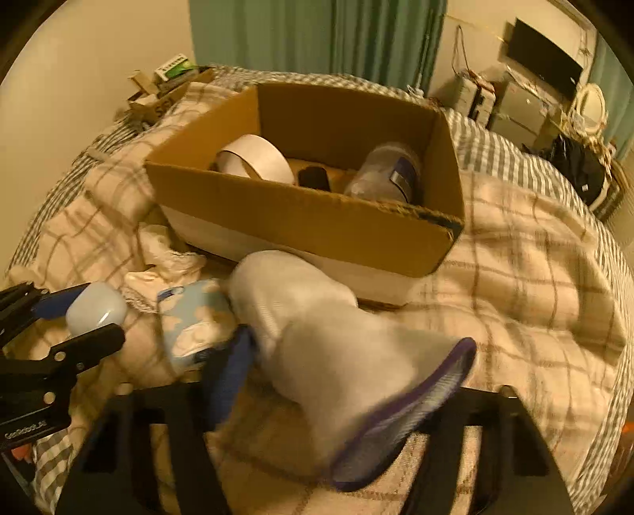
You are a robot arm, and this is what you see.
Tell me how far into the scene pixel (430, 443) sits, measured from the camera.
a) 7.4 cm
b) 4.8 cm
b
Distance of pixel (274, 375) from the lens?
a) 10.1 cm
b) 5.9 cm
a
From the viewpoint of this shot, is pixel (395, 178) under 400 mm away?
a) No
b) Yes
b
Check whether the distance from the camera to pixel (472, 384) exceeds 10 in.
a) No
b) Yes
a
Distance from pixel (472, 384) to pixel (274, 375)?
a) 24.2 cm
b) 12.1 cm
b
